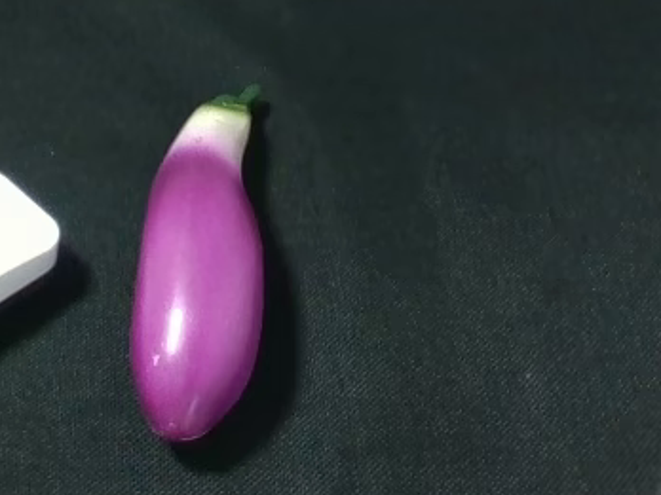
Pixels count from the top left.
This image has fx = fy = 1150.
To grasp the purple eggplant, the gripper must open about 4.9 cm.
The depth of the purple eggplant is 42.9 cm.
